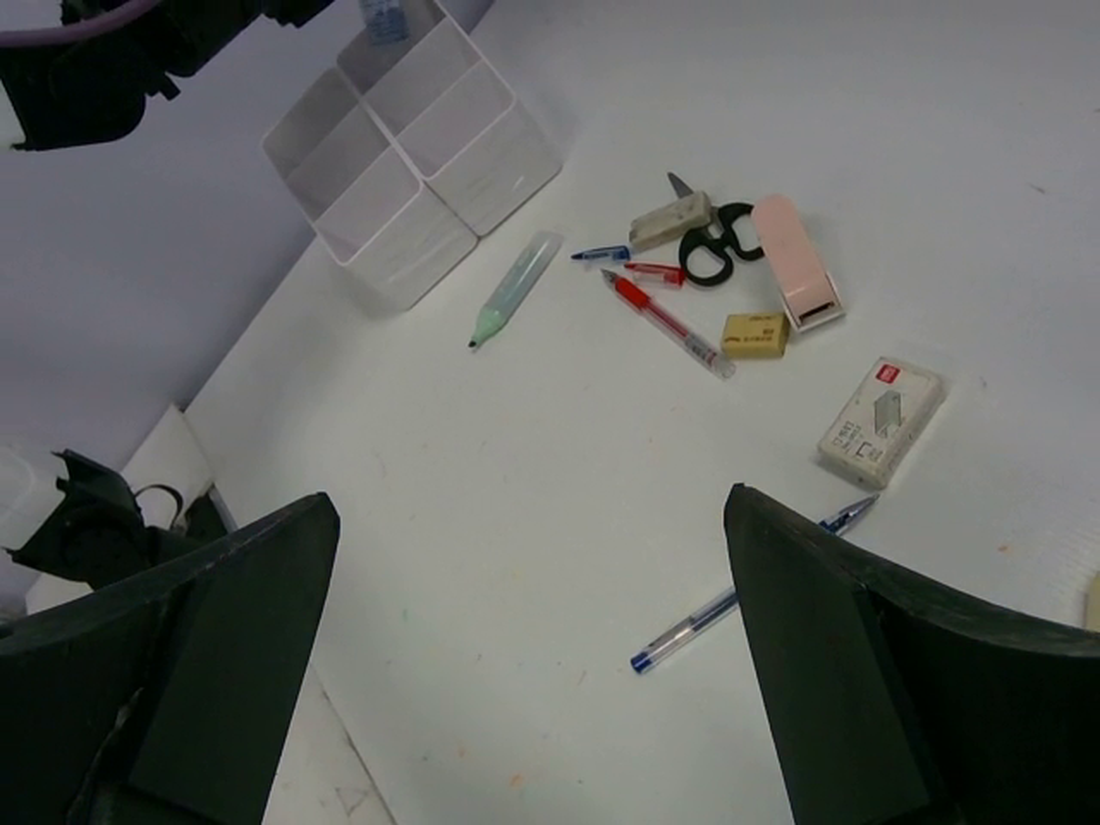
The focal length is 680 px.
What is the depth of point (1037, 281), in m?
0.30
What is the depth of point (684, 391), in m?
0.39
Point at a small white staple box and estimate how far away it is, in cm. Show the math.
Position in the image: (877, 428)
Edges: (845, 475), (917, 368)
Size in the image = √((917 − 845)² + (475 − 368)²) = 129 px
True size ≈ 5.7 cm
Distance from the camera = focal length × true size / size in the image = 680 × 5.7 / 129 = 30.0 cm
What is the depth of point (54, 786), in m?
0.07
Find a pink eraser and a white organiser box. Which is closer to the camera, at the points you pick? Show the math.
Pink eraser: pixel (812, 301), depth ≈ 33.5 cm
White organiser box: pixel (384, 224), depth ≈ 52.3 cm
Depths: 33.5 < 52.3
Closer to the camera: pink eraser
